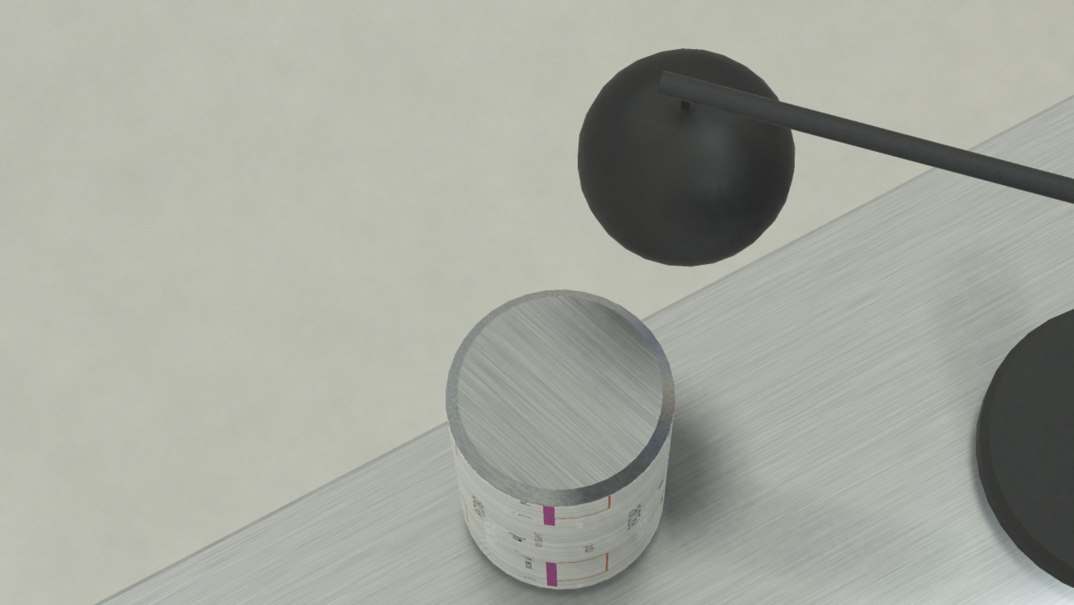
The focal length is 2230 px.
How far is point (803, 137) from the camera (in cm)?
167.4
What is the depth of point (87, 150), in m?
1.681
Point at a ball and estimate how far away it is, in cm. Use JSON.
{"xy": [682, 163], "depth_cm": 66.0}
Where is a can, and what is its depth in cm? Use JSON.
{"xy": [561, 437], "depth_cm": 71.0}
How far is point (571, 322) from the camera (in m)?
0.725
